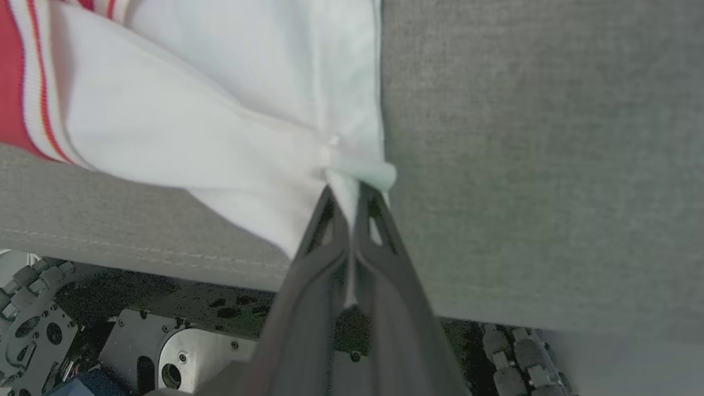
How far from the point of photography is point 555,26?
9.5 centimetres

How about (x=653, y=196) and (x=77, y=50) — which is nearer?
(x=653, y=196)

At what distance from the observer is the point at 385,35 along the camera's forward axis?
4.19 inches

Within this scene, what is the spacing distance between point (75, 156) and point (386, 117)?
11.2 cm

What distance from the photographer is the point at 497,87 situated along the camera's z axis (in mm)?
102

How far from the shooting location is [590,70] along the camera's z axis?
0.316ft

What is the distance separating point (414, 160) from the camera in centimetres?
11.3

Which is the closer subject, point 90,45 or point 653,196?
point 653,196

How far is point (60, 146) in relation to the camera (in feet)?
0.46

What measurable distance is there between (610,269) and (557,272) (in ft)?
0.04

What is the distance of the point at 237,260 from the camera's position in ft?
0.50

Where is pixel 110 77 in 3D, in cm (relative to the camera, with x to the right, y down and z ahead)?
(-7.7, -3.8, 12.3)

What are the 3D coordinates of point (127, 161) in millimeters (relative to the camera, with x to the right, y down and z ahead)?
(-76, -12, 135)

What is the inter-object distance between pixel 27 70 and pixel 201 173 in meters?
0.07

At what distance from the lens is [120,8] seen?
0.385ft

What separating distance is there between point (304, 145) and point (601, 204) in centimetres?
8.0

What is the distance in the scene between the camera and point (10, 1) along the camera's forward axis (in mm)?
118

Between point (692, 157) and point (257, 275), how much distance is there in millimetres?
135

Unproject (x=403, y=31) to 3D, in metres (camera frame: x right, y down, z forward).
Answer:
(0.014, -0.044, 0.105)

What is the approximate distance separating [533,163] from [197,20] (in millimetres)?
102

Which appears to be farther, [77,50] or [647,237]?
[77,50]
